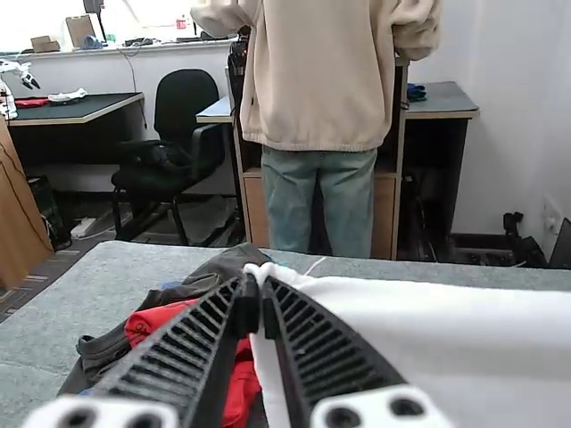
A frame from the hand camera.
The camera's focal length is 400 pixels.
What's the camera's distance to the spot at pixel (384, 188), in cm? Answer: 129.0
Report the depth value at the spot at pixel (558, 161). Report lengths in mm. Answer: 1431
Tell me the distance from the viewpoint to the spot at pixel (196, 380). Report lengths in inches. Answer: 3.3
